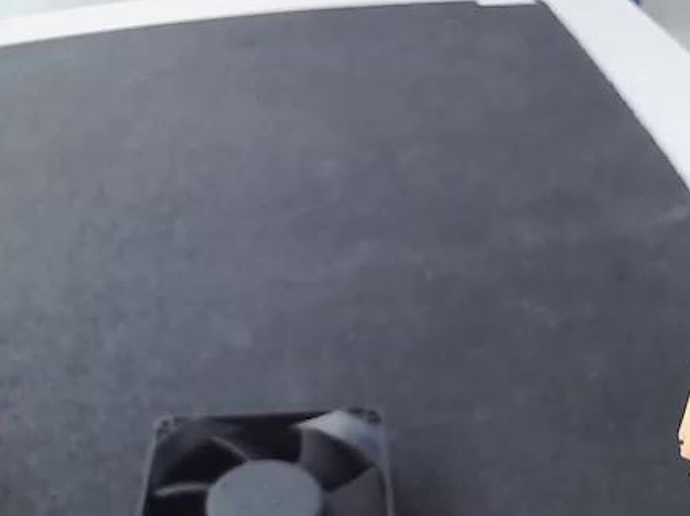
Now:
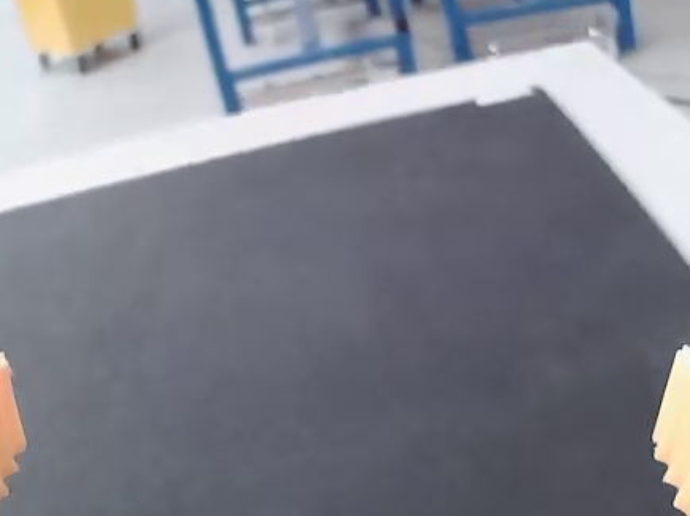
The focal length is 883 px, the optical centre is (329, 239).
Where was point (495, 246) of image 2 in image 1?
[479, 118]
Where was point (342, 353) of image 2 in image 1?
[311, 187]
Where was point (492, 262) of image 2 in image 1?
[474, 130]
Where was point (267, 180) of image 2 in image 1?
[259, 41]
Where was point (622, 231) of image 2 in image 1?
[609, 123]
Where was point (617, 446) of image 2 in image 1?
[585, 302]
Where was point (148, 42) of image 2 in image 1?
out of view
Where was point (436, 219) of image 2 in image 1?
[422, 89]
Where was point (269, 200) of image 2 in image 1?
[258, 58]
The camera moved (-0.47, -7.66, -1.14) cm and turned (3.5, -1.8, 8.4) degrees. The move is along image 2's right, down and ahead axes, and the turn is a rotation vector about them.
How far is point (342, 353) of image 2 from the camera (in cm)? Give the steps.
In image 1: (311, 187)
Lens distortion: small
With the camera's turn undone = (311, 187) rotated by (-3.5, 1.8, -8.4) degrees = (335, 242)
Disparity in y = 242 − 353 = -111 px
Pixels from centre = 242 − 239 = 3 px
Depth = (focal length × move down − pixels from centre × move ahead) ÷ disparity = (883 × (-7.66) − 3 × (-1.14)) ÷ (-111) = (-6763.78 − (-3.42)) ÷ (-111) = -6760.36 ÷ (-111) = 60.9 cm
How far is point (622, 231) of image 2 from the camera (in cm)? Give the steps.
In image 1: (609, 123)
Lens distortion: too large to triangulate
Depth ≈ 65.8 cm
